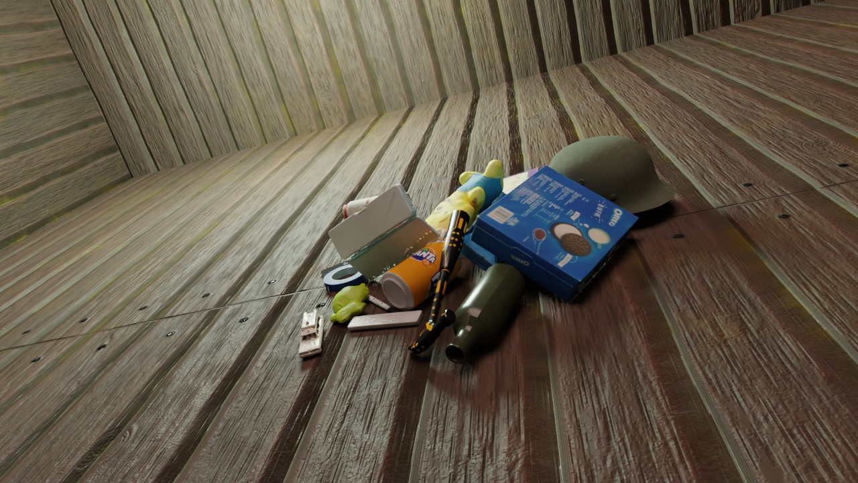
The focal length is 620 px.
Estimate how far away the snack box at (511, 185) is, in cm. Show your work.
Edges: (492, 203), (538, 167)
Actual size across the line of sight ≈ 13.3 cm
Apparent size = √((538 − 492)² + (203 − 167)²) = 58 px
Depth = focal length × actual size ÷ apparent size = 620 × 13.3 ÷ 58 = 142.2 cm
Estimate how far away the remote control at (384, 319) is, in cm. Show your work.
Edges: (348, 323), (421, 317)
Actual size across the line of sight ≈ 12.4 cm
Apparent size = √((421 − 348)² + (323 − 317)²) = 73 px
Depth = focal length × actual size ÷ apparent size = 620 × 12.4 ÷ 73 = 105.3 cm
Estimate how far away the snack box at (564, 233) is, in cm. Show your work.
Edges: (498, 199), (604, 265)
Actual size across the line of sight ≈ 21.2 cm
Apparent size = √((604 − 498)² + (265 − 199)²) = 125 px
Depth = focal length × actual size ÷ apparent size = 620 × 21.2 ÷ 125 = 105.2 cm
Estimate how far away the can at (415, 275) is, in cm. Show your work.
Edges: (380, 285), (443, 244)
Actual size across the line of sight ≈ 13.4 cm
Apparent size = √((443 − 380)² + (285 − 244)²) = 75 px
Depth = focal length × actual size ÷ apparent size = 620 × 13.4 ÷ 75 = 110.8 cm
